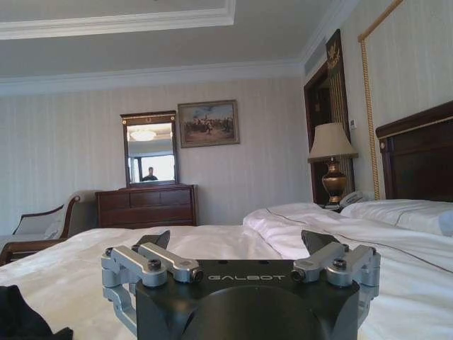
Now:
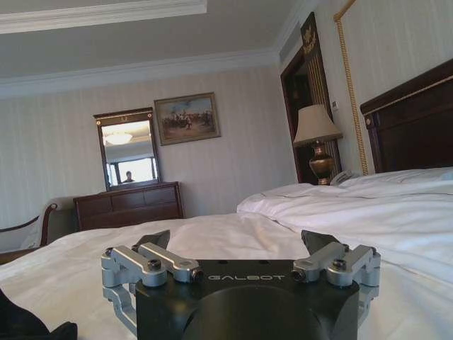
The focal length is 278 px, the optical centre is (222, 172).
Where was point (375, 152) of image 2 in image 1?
[387, 177]
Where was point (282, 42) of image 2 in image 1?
[308, 55]
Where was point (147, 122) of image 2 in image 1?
[170, 124]
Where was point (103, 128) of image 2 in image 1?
[128, 128]
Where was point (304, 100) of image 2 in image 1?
[325, 113]
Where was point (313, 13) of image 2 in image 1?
[339, 30]
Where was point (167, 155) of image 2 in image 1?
[186, 158]
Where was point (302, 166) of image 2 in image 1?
[317, 180]
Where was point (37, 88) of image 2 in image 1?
[71, 86]
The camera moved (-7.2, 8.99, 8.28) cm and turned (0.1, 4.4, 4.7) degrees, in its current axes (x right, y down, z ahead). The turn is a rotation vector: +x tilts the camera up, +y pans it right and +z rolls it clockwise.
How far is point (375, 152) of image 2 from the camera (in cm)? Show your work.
Match in image 1: (387, 177)
Lens distortion: small
Corrected for the turn = (387, 177) rotated by (-0.1, -4.4, -4.7) degrees = (359, 165)
Parallax in x = 359 − 375 = -16 px
Pixels from centre = 359 − 222 = 137 px
Depth = (focal length × move right − pixels from centre × move ahead) / parallax = (278 × (-7.2) − 137 × 8.28) / (-16) = (-2001.6 − 1134.36) / (-16) = -3135.96 / (-16) = 196.0 cm
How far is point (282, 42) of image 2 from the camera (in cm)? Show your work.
Match in image 1: (308, 55)
Lens distortion: small
Corrected for the turn = (308, 55) rotated by (-0.1, -4.4, -4.7) degrees = (276, 52)
Parallax in y = 52 − 42 = 10 px
Pixels from centre = 52 − 172 = -120 px
Depth = (focal length × move down − pixels from centre × move ahead) / parallax = (278 × 8.99 − (-120) × 8.28) / 10 = (2499.22 − (-993.6)) / 10 = 3492.82 / 10 = 349.3 cm
